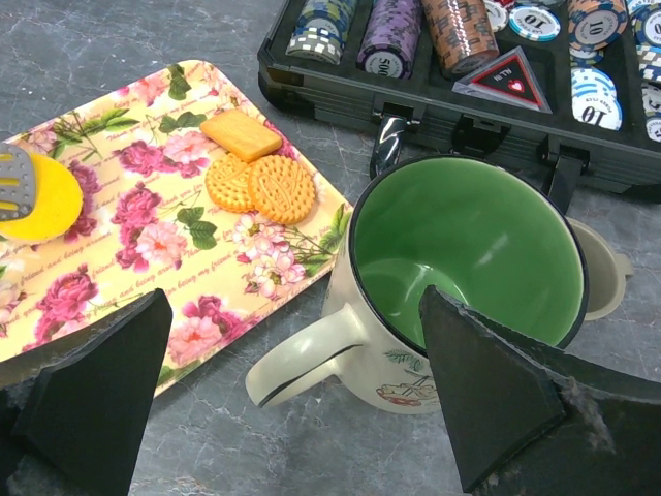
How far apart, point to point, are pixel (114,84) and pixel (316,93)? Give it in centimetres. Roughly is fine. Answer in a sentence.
Taking depth into account, pixel (114,84) and pixel (316,93) are 17 centimeters apart.
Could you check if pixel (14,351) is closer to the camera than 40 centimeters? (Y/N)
Y
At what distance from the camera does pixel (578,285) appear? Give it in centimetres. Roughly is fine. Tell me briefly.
The distance from the camera to pixel (578,285) is 19 centimeters.
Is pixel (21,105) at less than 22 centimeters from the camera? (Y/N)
N
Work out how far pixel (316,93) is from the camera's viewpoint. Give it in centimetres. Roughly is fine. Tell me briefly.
Pixel (316,93) has a depth from the camera of 32 centimeters.
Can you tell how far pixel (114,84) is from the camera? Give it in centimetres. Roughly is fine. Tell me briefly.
The picture puts pixel (114,84) at a depth of 35 centimeters.
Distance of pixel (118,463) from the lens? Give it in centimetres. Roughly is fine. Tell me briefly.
The picture puts pixel (118,463) at a depth of 10 centimeters.
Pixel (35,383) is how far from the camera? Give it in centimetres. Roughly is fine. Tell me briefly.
Pixel (35,383) sits 7 centimeters from the camera.
